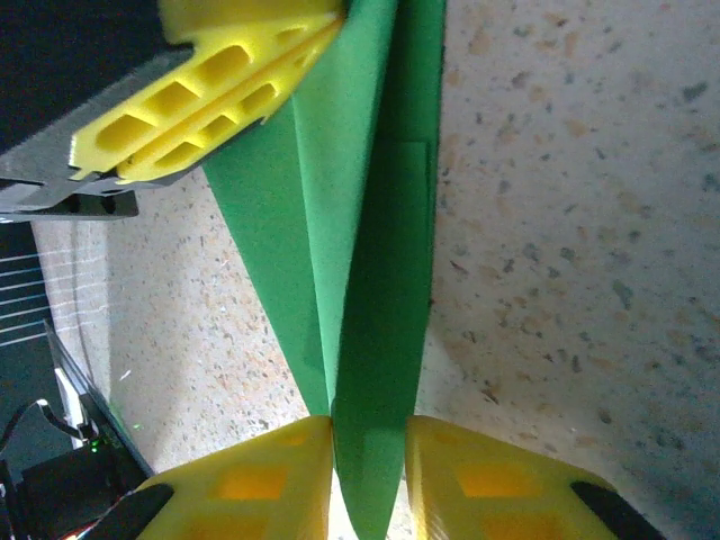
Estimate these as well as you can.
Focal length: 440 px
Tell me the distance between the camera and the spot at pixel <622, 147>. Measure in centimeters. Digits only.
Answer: 6.1
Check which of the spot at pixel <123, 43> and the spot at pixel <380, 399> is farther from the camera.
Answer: spot at pixel <380, 399>
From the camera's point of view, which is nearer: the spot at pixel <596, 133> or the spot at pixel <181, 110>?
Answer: spot at pixel <596, 133>
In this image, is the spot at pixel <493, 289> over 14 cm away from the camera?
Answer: nope
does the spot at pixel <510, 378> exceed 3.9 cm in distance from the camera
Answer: yep
